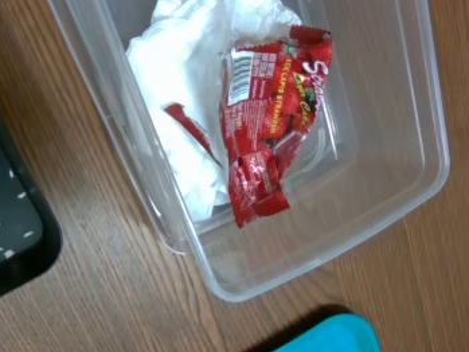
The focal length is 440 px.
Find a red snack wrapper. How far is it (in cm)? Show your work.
Pixel: (277, 71)
Edges: (263, 215), (280, 41)
Apparent span = √((280 - 263)² + (215 - 41)²) = 175 px
True span ≈ 11.2 cm
Depth = focal length × true span / apparent span = 440 × 11.2 / 175 = 28.2 cm
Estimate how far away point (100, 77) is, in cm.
29.4
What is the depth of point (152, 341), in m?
0.354
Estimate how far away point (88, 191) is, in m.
0.309
